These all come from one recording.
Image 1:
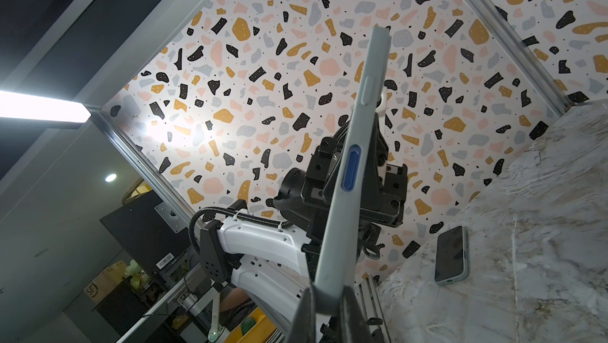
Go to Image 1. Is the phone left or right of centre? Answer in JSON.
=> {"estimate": "right"}
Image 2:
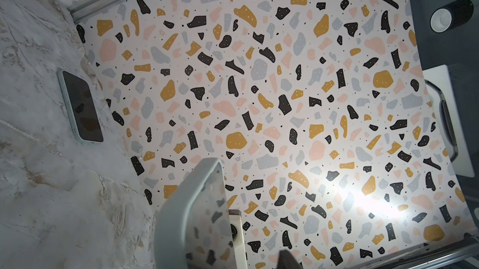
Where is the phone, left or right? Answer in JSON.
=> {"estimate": "left"}
